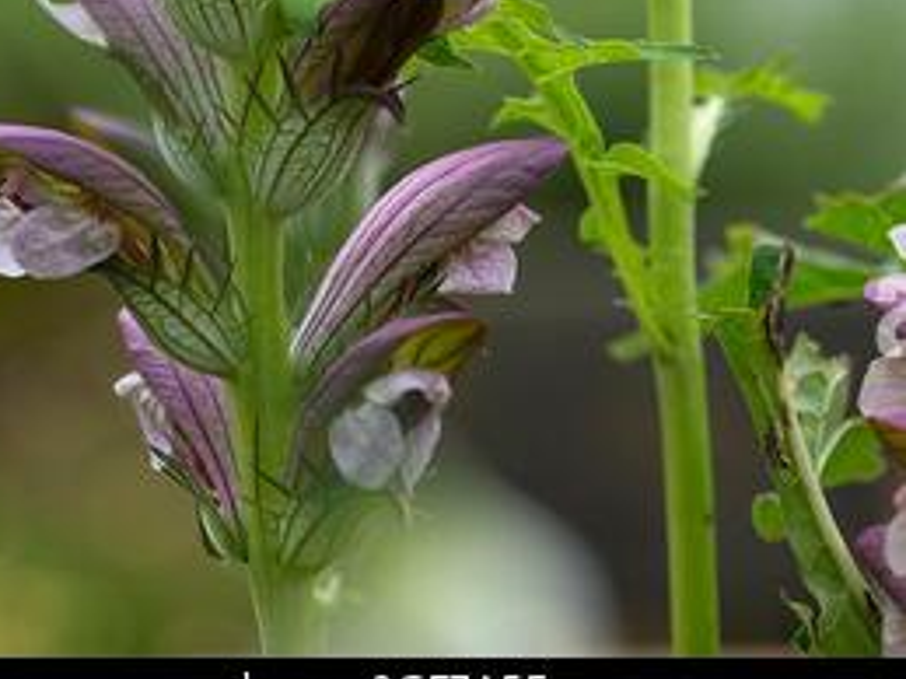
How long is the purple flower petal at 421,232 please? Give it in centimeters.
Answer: ~6.1 cm
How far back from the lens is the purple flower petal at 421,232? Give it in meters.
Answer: ~0.634 m
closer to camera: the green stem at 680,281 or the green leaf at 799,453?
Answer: the green leaf
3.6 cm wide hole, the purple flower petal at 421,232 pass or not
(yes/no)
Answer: yes
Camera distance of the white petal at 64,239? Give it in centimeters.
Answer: ~62.9 cm
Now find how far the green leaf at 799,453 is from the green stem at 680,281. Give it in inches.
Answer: ~4.2 in
